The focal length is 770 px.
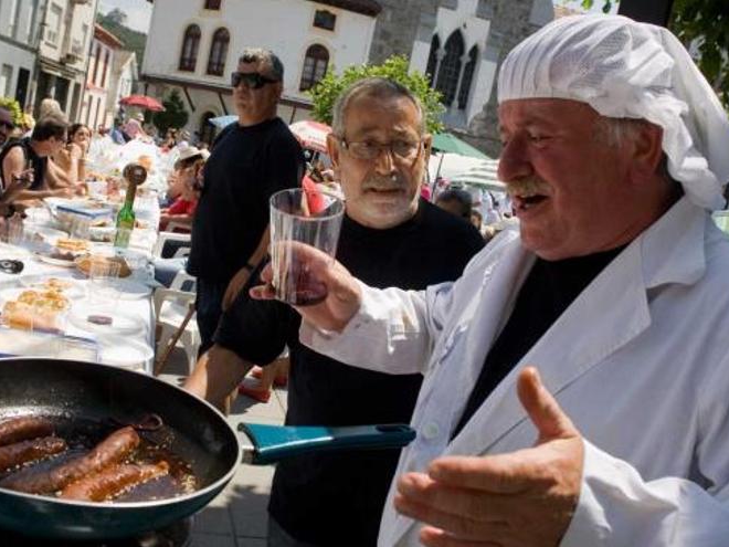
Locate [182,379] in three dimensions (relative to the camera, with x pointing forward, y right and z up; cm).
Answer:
(582, -139, -81)

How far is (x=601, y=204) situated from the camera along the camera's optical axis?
58.5 inches

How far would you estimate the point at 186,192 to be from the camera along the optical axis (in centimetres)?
867

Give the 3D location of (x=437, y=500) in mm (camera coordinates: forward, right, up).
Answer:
(905, 86, -266)

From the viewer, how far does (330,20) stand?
135 ft

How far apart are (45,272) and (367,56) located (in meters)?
39.6

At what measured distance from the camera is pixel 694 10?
3.81 meters

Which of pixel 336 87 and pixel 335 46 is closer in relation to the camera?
pixel 336 87

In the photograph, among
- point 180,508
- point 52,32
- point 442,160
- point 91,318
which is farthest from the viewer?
point 52,32

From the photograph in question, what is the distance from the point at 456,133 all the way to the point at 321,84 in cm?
1207

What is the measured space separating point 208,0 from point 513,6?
1694 centimetres

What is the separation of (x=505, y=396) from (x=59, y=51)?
149 feet

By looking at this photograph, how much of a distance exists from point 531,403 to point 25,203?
594 cm

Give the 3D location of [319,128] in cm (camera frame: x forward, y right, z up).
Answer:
(2258, -132, 426)

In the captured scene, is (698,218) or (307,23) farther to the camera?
(307,23)

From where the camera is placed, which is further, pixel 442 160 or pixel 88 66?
pixel 88 66

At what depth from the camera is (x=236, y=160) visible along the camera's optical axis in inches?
175

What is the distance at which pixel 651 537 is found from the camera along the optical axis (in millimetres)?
1017

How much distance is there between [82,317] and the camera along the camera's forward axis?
10.1 feet

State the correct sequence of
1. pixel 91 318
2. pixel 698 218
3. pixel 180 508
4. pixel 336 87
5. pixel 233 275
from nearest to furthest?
pixel 180 508, pixel 698 218, pixel 91 318, pixel 233 275, pixel 336 87

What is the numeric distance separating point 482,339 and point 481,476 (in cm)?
78

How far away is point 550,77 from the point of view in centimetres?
148

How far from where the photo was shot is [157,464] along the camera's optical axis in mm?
1336
